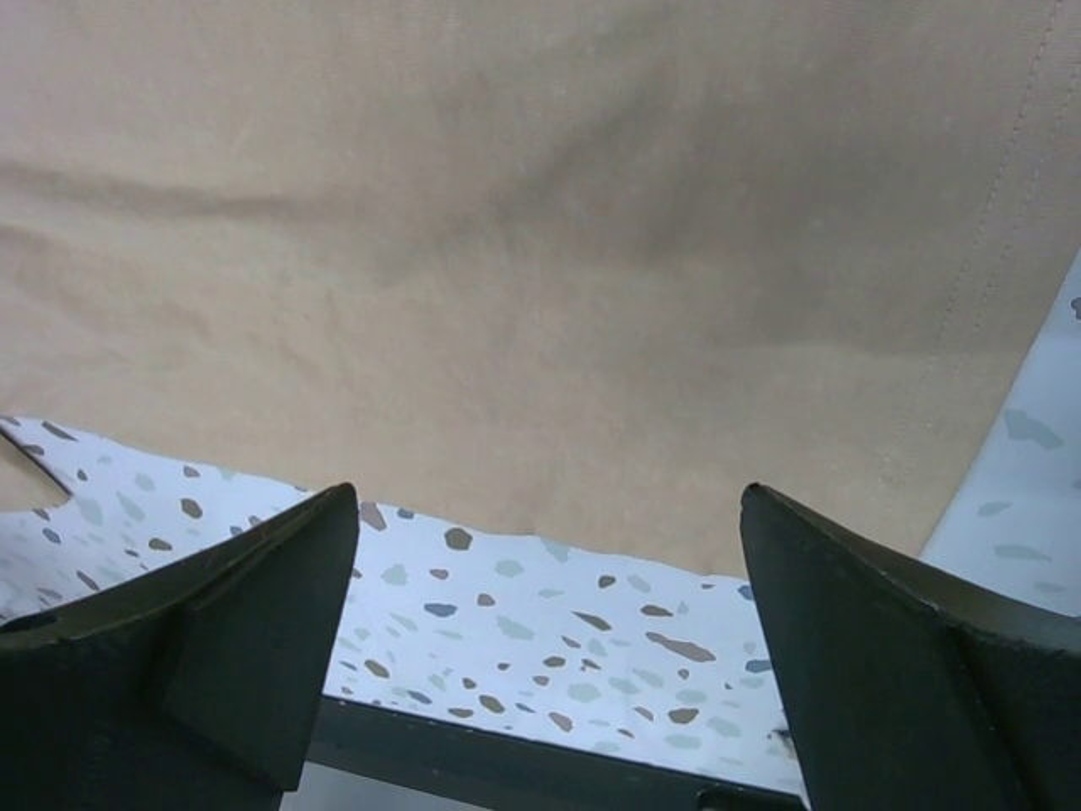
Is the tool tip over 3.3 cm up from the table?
yes
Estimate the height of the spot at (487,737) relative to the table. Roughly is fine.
0 cm
